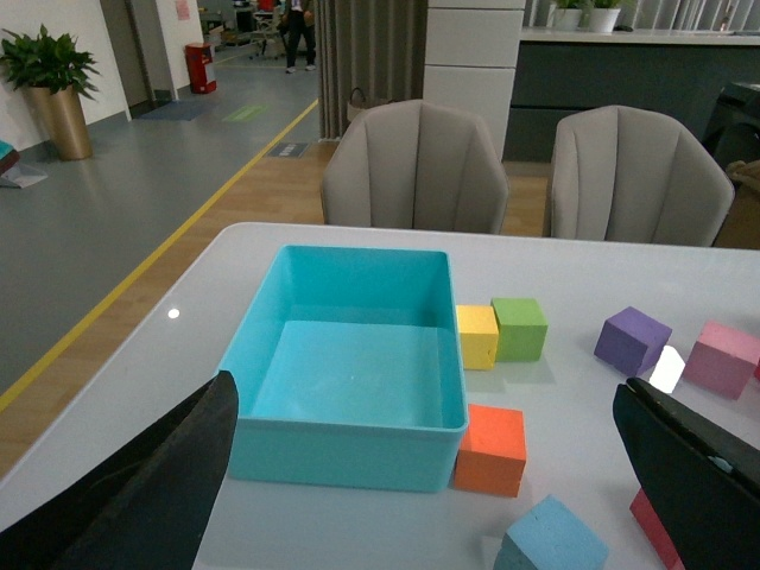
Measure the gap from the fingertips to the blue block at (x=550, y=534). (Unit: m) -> 0.332
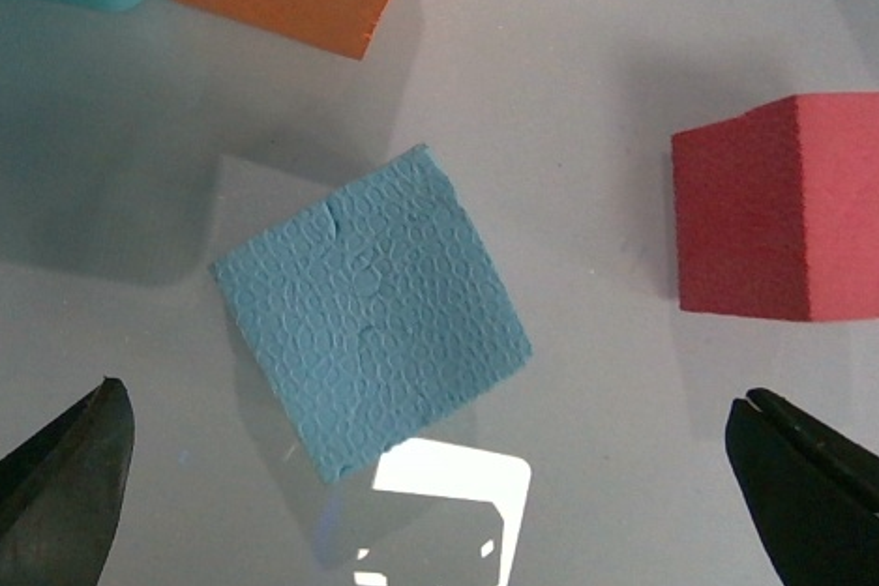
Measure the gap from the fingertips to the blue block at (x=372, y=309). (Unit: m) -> 0.069
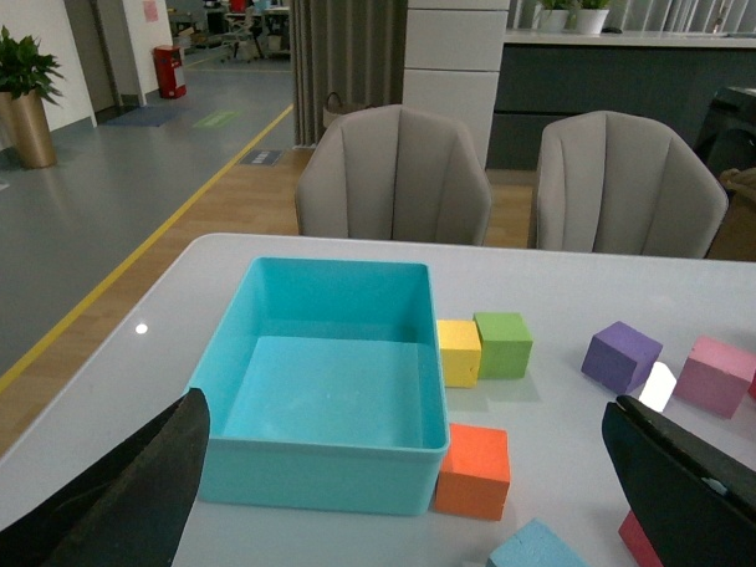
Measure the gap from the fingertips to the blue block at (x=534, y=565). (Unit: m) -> 0.329
